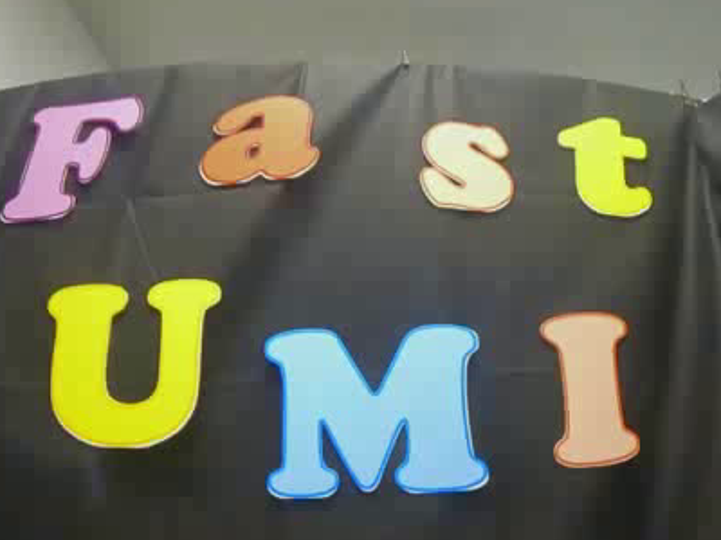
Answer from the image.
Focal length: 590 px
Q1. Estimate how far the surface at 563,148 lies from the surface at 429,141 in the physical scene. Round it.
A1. 1 foot.

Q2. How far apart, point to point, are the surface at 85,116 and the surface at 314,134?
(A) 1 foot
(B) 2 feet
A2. B

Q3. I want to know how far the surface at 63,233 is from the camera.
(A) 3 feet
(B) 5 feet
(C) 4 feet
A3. C

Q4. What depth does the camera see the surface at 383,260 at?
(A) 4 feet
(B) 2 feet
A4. A

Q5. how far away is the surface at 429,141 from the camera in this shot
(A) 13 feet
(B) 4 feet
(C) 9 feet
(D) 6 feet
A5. B

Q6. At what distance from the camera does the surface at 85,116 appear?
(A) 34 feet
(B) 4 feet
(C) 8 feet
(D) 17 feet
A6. B

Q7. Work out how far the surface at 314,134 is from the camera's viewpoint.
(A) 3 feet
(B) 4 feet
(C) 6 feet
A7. B

